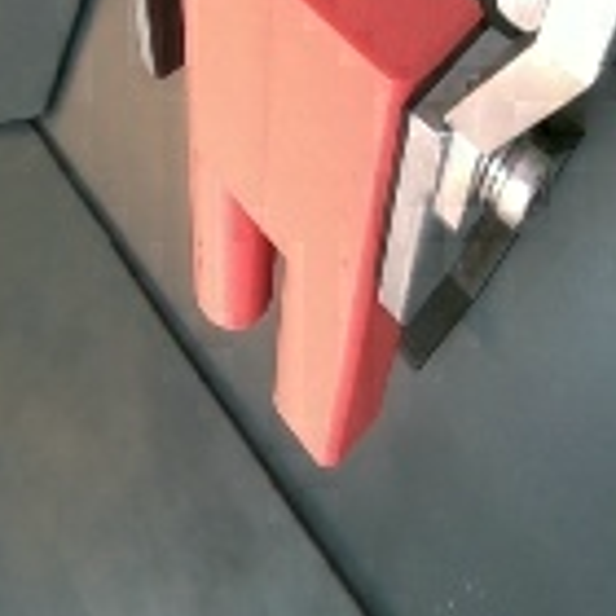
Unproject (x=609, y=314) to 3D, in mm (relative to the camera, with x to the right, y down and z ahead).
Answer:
(136, 2, 322)

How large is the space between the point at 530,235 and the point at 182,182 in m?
0.214

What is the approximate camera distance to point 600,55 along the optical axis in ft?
0.273

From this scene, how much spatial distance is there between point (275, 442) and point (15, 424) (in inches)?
6.54

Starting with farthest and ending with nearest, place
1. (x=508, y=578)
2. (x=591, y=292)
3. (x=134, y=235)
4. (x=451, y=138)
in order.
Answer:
(x=134, y=235)
(x=508, y=578)
(x=591, y=292)
(x=451, y=138)

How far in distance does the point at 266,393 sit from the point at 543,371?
16.4 cm

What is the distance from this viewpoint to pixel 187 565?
0.406 meters

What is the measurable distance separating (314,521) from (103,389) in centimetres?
14.7

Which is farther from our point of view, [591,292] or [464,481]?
[464,481]

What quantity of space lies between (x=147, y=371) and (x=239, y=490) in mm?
83

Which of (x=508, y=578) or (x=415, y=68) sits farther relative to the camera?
(x=508, y=578)

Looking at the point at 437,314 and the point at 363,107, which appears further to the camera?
the point at 437,314

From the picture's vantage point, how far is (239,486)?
0.419 metres

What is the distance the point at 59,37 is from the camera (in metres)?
0.456

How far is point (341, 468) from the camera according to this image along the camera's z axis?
1.337ft

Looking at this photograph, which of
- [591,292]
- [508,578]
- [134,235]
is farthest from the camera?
[134,235]

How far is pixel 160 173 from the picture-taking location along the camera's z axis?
1.451ft

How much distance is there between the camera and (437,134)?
0.098 meters

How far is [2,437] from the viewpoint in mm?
424

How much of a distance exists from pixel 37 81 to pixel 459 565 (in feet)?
1.195

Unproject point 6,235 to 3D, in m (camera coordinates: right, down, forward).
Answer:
(-0.212, -0.038, 0.466)

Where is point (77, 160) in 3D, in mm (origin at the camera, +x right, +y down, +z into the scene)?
(-166, -80, 480)

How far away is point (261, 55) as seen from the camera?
12.1 centimetres
